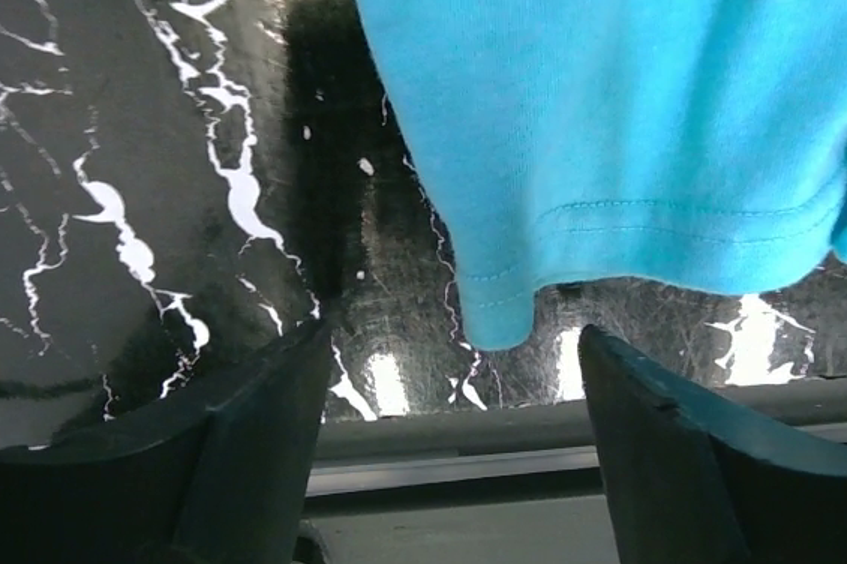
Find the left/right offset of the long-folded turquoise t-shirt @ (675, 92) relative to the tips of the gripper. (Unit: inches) 1.8 in to the right.
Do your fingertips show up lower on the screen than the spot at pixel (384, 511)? No.
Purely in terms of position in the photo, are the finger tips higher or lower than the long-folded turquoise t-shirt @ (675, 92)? Lower.
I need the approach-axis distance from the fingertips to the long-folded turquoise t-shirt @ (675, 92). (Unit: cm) Around 2.3 cm.
